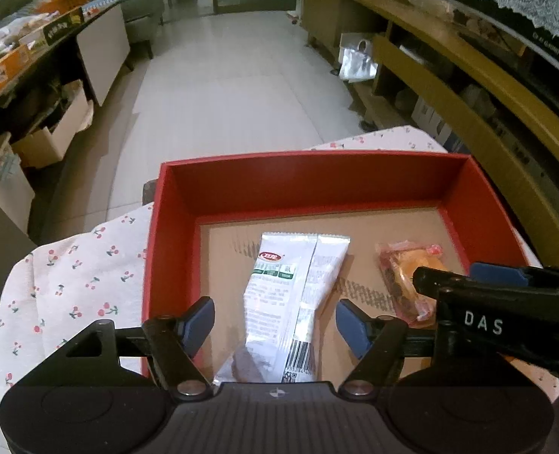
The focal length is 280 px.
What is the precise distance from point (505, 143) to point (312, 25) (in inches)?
43.72

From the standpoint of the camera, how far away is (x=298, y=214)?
10.20 inches

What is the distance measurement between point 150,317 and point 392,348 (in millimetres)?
121

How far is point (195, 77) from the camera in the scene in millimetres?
1015

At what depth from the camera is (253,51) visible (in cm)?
118.9

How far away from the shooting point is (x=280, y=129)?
0.805 metres

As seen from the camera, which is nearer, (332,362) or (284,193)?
(332,362)

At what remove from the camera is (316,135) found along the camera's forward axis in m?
0.796

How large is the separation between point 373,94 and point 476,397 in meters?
0.811

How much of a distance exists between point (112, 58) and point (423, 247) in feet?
3.818

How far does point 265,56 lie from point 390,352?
4.502 ft

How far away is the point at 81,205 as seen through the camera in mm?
613

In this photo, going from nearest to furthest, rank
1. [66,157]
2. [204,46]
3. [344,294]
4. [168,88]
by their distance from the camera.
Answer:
[344,294] < [66,157] < [168,88] < [204,46]

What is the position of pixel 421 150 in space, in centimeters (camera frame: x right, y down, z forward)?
(18.9, -10.4, 33.6)

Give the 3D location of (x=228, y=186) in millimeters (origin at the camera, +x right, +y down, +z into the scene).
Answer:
(-41, -33, 227)

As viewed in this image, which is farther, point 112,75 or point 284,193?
point 112,75

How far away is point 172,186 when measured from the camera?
204 millimetres

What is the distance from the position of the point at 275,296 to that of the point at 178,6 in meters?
3.224

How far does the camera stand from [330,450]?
1.55 inches

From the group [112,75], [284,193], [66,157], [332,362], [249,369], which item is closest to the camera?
[249,369]

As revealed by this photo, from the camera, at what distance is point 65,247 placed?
0.750ft

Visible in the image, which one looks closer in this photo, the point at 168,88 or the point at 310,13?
the point at 168,88

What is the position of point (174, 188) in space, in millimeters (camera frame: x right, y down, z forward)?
(-82, -30, 211)
